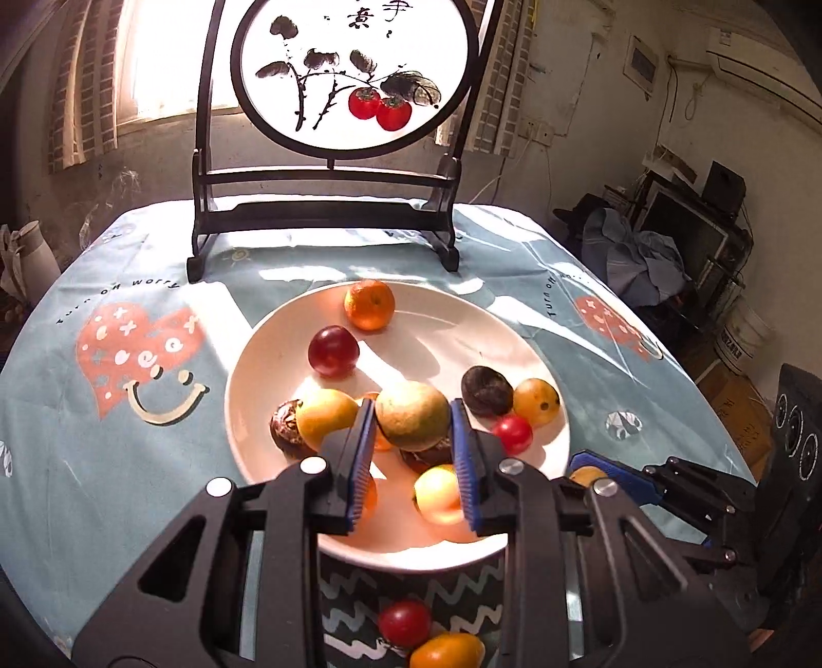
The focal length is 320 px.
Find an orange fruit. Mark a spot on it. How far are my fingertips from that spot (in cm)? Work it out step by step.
Where the fingertips would meet: pixel (410, 408), depth ≈ 13.1 cm
Orange fruit: pixel (369, 304), depth ≈ 27.3 cm
Forward = object depth − fingertip depth = 27.3 − 13.1 = 14.2 cm
Right of the fingertips ≈ -3.6 cm
Down from the fingertips ≈ -5.3 cm
Distance = √(forward² + right² + down²) = √(14.2² + (-3.6)² + (-5.3)²) = 15.6 cm
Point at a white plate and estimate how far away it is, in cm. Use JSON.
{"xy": [437, 335], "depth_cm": 31.0}
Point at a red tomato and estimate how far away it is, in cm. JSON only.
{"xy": [512, 430], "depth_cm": 20.9}
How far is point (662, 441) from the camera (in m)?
0.240
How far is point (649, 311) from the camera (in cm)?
81.0
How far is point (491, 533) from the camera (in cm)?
6.6
